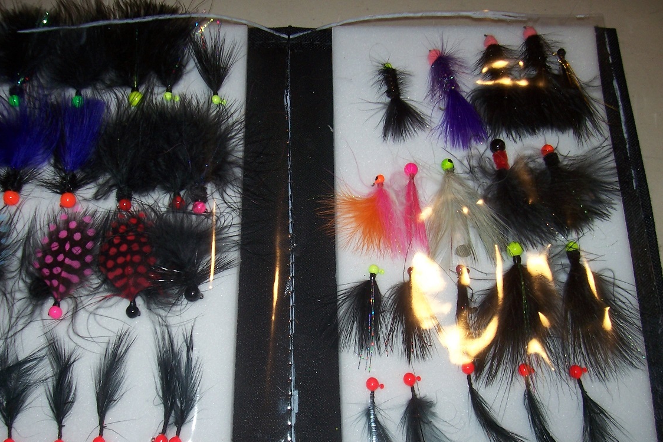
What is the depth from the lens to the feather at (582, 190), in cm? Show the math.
Edge pixels: (578, 155), (578, 233)
True size across the view ≈ 3.6 cm
Size in the image = 233 - 155 = 78 px
Focal length ≈ 750 px
Distance = focal length × true size / size in the image = 750 × 3.6 / 78 = 34.6 cm
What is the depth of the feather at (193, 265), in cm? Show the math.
Edge pixels: (173, 210), (173, 306)
True size across the view ≈ 4.3 cm
Size in the image = 306 - 210 = 96 px
Distance = focal length × true size / size in the image = 750 × 4.3 / 96 = 33.6 cm
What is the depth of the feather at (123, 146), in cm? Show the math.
Edge pixels: (125, 104), (118, 202)
True size across the view ≈ 4.6 cm
Size in the image = √((125 - 118)² + (202 - 104)²) = 98 px
Distance = focal length × true size / size in the image = 750 × 4.6 / 98 = 35.2 cm
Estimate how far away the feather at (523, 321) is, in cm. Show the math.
Edge pixels: (522, 248), (485, 384)
True size across the view ≈ 6.2 cm
Size in the image = √((522 - 485)² + (384 - 248)²) = 141 px
Distance = focal length × true size / size in the image = 750 × 6.2 / 141 = 33.0 cm
